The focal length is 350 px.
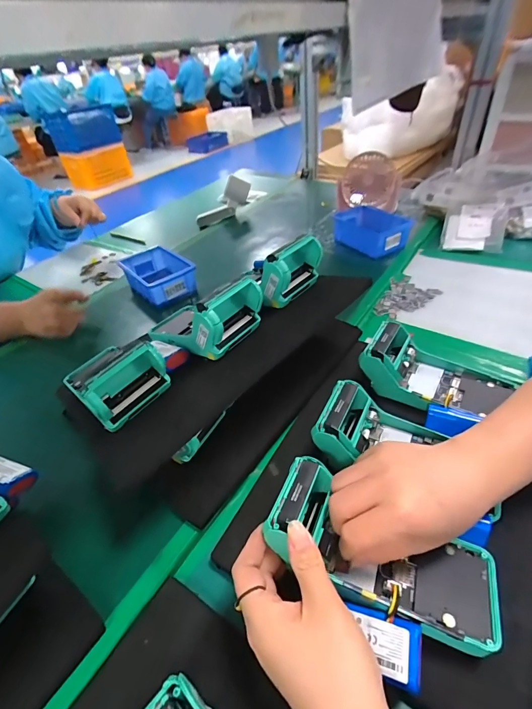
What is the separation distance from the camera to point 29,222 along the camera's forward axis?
2.713 feet

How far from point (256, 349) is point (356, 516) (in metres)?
0.193

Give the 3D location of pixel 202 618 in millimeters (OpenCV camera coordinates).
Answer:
(-52, 218, 288)

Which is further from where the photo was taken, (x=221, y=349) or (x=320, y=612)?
(x=221, y=349)

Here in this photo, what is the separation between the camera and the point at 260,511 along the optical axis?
1.121 feet

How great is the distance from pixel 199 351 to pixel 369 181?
624mm

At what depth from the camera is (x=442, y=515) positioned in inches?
9.48

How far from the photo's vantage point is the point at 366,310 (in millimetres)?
576

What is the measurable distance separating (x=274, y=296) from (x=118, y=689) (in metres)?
0.371

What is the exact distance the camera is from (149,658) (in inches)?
10.51

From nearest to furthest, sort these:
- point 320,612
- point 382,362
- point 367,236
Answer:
point 320,612, point 382,362, point 367,236

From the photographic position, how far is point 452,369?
42.9 centimetres

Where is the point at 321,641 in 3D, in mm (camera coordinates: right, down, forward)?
(33, 172, 209)

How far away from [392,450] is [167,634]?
232 mm

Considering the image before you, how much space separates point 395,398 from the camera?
41.8 cm

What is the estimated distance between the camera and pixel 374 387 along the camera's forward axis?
426 mm

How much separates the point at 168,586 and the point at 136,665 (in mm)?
54

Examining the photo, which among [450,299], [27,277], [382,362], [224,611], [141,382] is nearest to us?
[224,611]

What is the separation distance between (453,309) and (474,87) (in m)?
0.546

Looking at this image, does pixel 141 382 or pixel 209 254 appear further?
pixel 209 254

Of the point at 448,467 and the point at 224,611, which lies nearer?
the point at 448,467

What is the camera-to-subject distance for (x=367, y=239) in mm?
694

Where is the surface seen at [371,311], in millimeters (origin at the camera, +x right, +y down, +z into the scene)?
(173, -70, 574)
